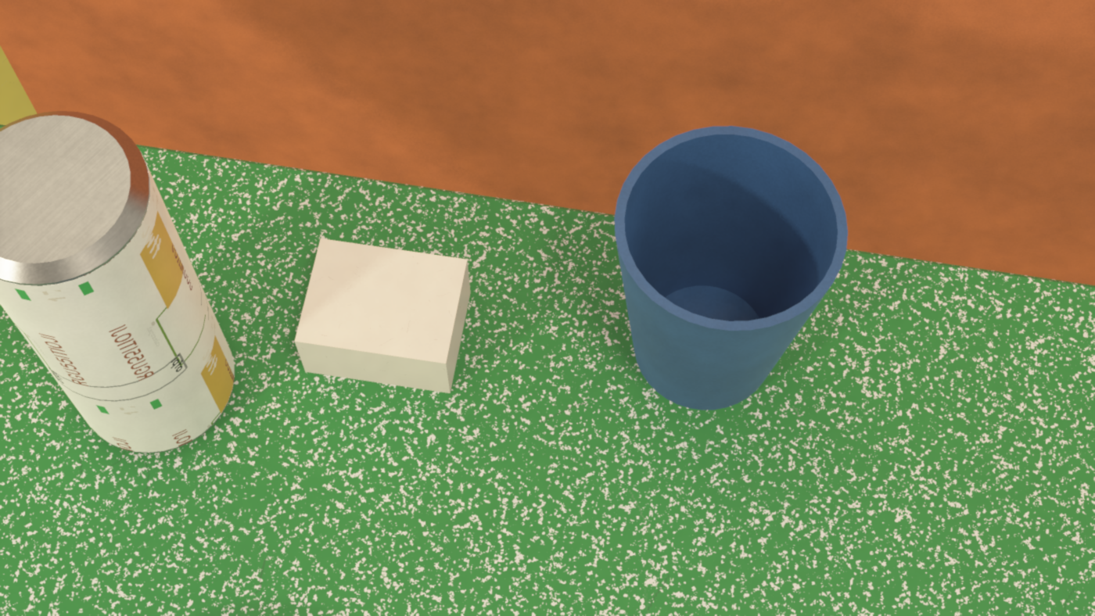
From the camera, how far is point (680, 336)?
45.8 cm

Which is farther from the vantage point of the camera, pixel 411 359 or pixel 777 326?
pixel 411 359

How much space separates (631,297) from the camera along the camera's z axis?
46.7 cm

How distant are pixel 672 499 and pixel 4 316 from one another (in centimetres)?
24.0

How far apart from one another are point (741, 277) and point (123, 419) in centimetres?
21.0

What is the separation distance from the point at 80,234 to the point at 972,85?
20.86 inches

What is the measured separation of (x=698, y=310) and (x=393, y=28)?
0.36 m

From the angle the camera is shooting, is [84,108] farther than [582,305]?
Yes

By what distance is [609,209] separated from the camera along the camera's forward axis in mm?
975

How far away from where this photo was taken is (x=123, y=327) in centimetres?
43.2

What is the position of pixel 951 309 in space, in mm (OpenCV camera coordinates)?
(142, 0, 541)

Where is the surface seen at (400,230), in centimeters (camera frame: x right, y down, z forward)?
(-5.3, -2.8, 55.4)

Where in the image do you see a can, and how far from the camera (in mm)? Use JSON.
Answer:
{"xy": [106, 284], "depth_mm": 410}

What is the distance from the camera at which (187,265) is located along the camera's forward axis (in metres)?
0.46

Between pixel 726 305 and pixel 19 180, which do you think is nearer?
pixel 19 180

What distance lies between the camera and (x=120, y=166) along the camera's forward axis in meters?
0.41

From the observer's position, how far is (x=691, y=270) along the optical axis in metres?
0.53

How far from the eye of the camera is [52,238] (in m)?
0.40
